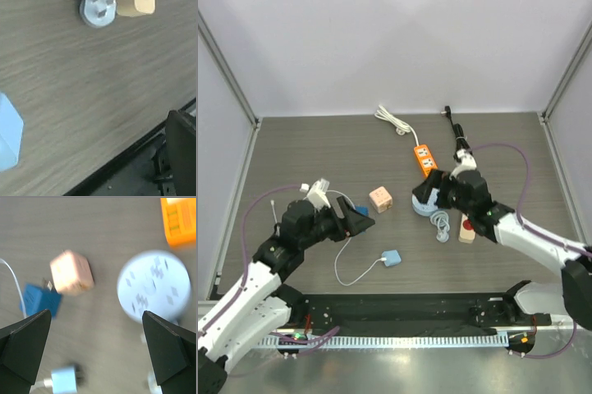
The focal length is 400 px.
Looking through the camera, pixel column 111, row 87 is about 45 cm away.
As for pixel column 81, row 27 and pixel column 194, row 154, the farther away is pixel column 81, row 27.
The scene depth at pixel column 137, row 128 is 49 cm.
In camera coordinates, pixel column 0, row 125 has a depth of 28 cm.
